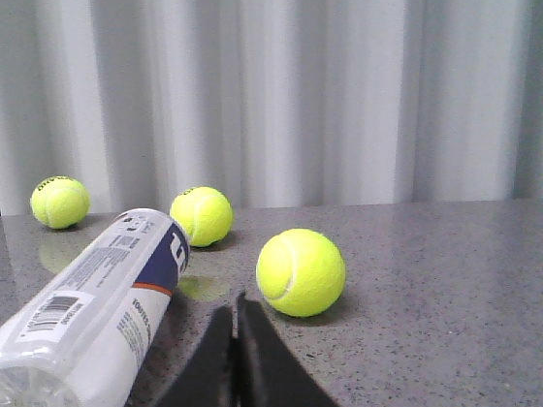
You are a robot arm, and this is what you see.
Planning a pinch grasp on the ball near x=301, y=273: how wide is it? 6.6 cm
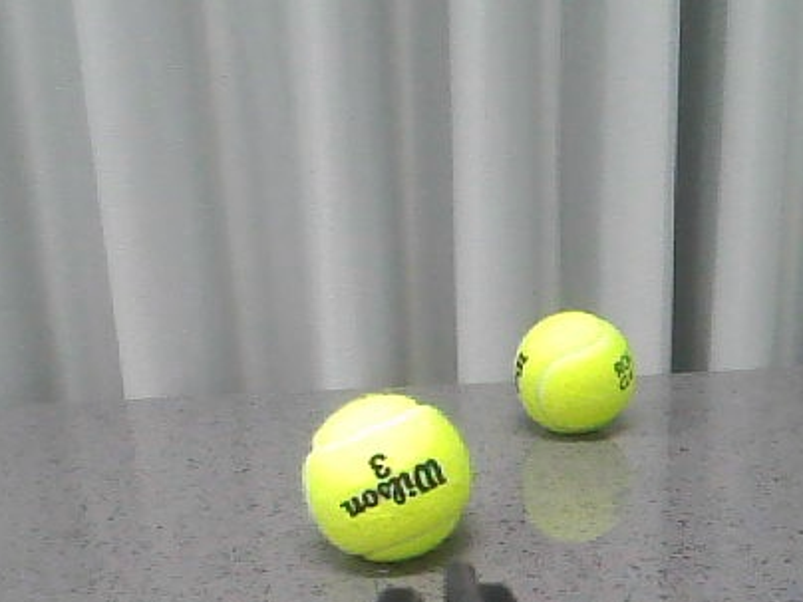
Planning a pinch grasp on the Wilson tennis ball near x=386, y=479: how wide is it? 6.7 cm
